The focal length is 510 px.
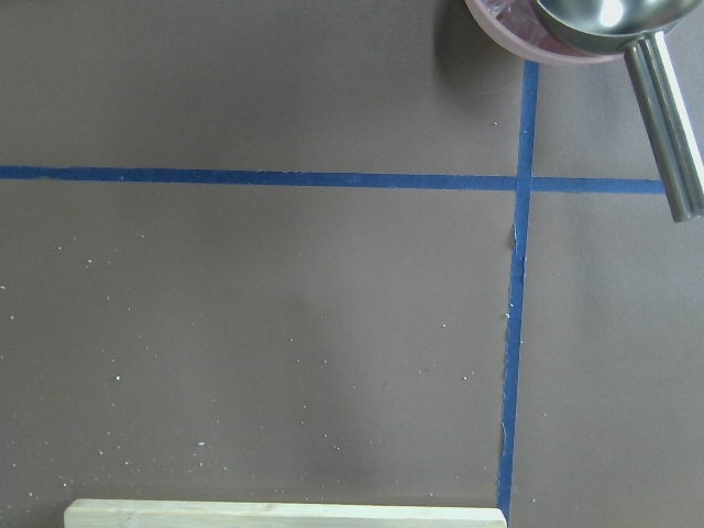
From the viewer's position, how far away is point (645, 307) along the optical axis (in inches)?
14.49

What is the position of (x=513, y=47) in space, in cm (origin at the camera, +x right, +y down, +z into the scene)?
(9.4, -12.6, 30.0)

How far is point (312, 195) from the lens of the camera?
36.6 cm

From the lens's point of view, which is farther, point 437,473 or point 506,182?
point 437,473

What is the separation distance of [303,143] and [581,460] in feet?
1.025

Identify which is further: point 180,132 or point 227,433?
point 227,433

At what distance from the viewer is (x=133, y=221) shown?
1.219 feet

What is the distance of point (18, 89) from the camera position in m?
0.363

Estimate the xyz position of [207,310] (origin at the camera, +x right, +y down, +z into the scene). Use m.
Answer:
(-0.108, 0.036, 0.377)

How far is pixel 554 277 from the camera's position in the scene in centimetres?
36.8

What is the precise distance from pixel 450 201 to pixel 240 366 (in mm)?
197

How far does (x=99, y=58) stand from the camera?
1.180 ft

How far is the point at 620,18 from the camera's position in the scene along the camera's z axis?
0.263m

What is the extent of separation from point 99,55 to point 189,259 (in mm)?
157

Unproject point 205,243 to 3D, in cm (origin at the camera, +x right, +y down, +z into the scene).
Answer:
(-10.8, -1.4, 37.2)

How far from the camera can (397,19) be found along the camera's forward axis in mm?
352

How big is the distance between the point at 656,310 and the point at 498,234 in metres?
0.127

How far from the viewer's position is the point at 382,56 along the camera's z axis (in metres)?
0.354

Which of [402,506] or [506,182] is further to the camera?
[402,506]

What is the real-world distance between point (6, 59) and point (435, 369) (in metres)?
0.382

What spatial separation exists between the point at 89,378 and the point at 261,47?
276 millimetres
